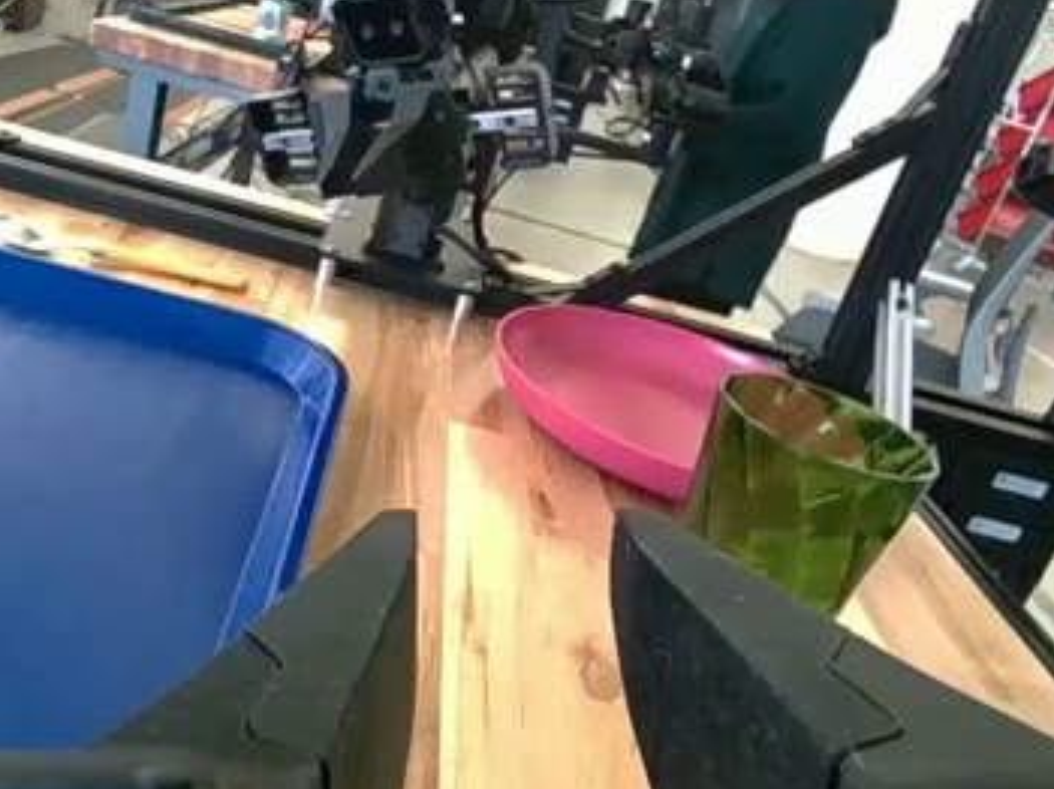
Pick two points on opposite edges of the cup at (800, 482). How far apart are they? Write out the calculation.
Physical size ≈ 8.1 cm
Edge pixels: (708, 426), (891, 538)
Size in the image = √((891 − 708)² + (538 − 426)²) = 215 px
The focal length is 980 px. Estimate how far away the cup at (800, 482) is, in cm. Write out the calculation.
Distance = focal length × physical size ÷ size in the image = 980 × 8.1 ÷ 215 = 36.9 cm
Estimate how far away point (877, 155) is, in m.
0.709
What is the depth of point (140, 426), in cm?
47.1
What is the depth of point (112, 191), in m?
0.736
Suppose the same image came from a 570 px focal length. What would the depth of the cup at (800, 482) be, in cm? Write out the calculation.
Distance = focal length × physical size ÷ size in the image = 570 × 8.1 ÷ 215 = 21.5 cm
